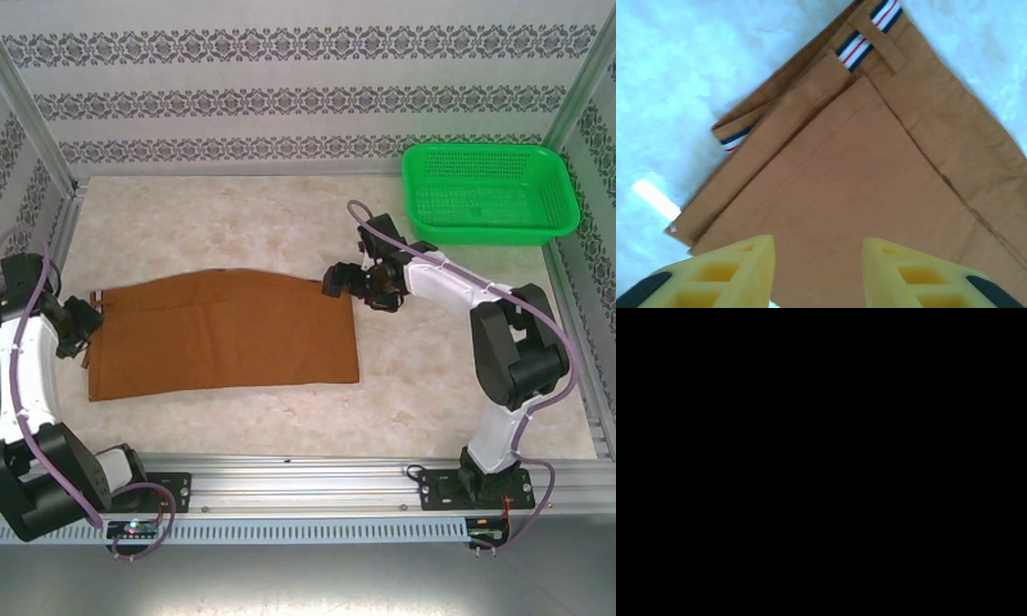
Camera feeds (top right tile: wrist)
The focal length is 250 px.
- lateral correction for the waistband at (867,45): right
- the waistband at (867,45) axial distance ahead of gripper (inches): 5.3
